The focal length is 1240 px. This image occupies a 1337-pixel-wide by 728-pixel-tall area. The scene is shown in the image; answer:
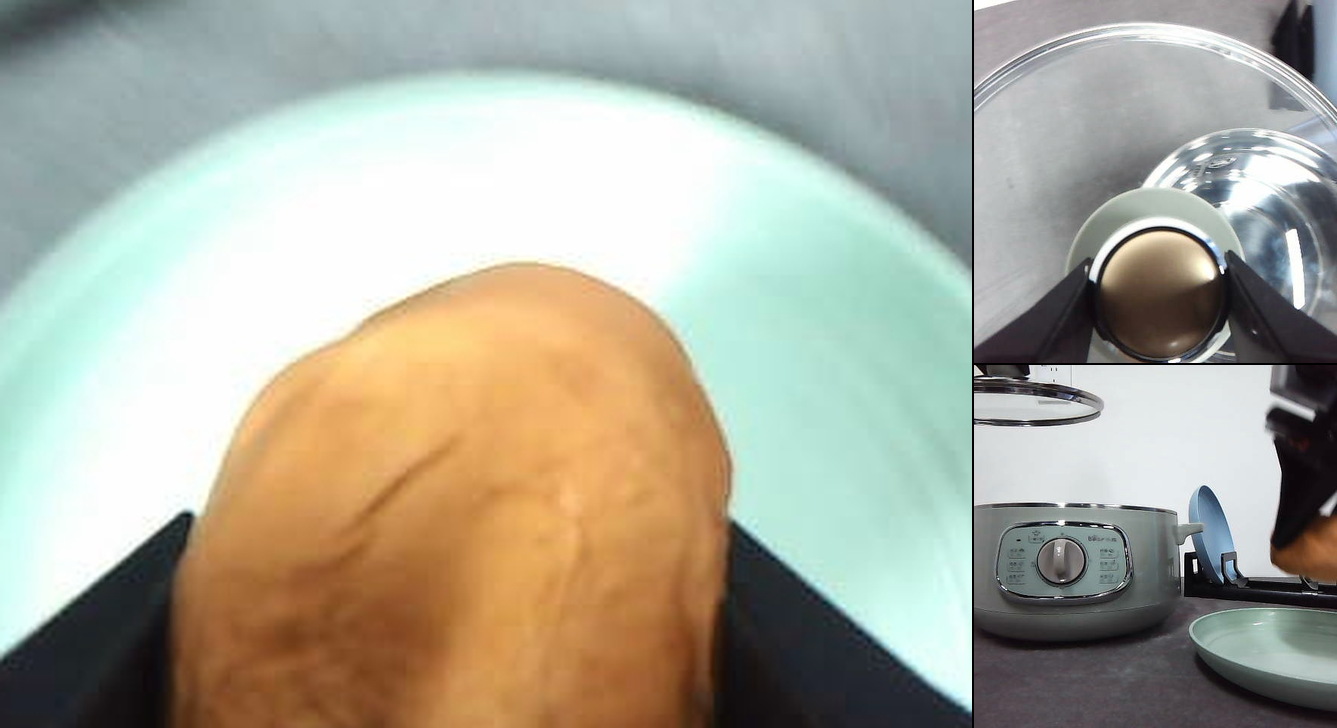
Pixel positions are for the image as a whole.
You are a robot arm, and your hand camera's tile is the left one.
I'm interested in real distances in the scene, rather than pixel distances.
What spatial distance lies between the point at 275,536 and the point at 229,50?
0.170 m

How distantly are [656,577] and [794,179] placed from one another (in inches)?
4.82

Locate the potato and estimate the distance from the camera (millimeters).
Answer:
(457, 581), 91 millimeters

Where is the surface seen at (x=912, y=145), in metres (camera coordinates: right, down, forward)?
(0.078, -0.040, 0.228)

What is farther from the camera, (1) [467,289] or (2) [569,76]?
(2) [569,76]

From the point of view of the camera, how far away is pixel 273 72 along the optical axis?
242mm

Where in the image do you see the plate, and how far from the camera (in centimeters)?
[844,392], 21.6 centimeters

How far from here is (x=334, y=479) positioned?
96 millimetres

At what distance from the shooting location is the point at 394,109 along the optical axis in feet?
0.688

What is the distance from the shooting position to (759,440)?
0.219 metres

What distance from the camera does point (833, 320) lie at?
0.214 meters

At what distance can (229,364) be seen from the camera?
0.227 metres

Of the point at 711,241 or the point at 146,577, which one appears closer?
the point at 146,577

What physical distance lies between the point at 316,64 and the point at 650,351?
0.155 meters

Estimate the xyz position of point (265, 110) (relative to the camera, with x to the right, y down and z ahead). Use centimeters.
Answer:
(-4.4, -5.0, 24.1)

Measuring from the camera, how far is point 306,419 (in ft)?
0.329

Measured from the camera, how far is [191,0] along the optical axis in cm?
24.6

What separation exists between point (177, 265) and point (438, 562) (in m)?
0.141

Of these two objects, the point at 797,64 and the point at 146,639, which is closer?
the point at 146,639
